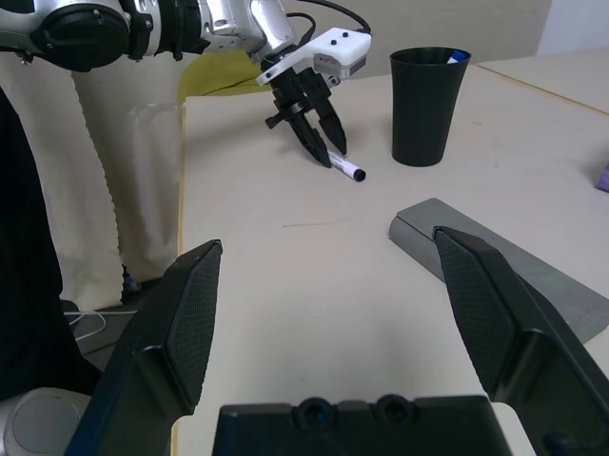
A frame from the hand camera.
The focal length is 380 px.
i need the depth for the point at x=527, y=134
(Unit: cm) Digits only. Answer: 49.7
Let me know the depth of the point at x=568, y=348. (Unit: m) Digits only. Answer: 0.074
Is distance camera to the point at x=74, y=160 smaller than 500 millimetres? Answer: No
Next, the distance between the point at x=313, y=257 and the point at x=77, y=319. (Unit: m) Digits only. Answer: 1.238
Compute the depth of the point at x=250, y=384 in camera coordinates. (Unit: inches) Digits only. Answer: 9.3
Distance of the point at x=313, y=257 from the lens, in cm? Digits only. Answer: 32.8
